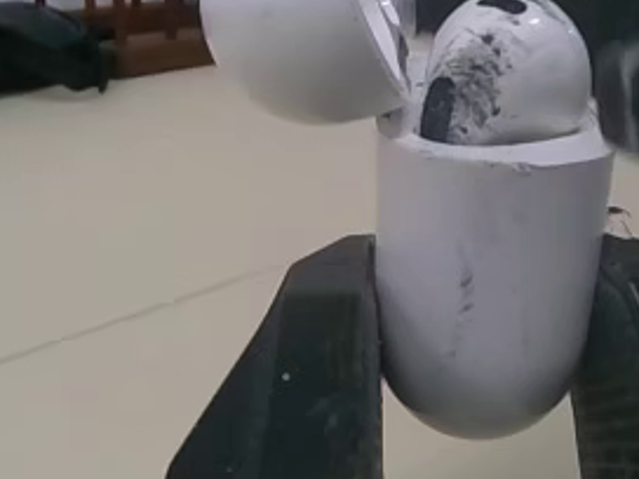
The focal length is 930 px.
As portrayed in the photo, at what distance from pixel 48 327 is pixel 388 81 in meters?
0.26

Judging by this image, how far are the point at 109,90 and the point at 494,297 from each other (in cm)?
51.9

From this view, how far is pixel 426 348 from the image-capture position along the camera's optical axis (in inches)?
3.15

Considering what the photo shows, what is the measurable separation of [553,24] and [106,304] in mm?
270

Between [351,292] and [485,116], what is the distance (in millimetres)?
20

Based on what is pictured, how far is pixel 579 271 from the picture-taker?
77 mm

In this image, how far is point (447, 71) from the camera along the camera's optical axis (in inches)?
2.87

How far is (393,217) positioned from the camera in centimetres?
7.9

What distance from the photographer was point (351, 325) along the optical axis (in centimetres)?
7.7

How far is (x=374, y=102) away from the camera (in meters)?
0.07

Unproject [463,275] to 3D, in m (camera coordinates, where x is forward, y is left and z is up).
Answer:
(0.075, -0.012, -0.003)

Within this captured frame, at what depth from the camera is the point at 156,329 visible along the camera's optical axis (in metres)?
0.31

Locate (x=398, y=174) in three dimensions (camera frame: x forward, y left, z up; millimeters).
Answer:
(76, -7, 5)

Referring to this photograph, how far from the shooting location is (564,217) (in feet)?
0.24

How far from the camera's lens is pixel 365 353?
0.242 feet

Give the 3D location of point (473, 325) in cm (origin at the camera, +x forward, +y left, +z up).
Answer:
(7.7, -1.3, -0.7)
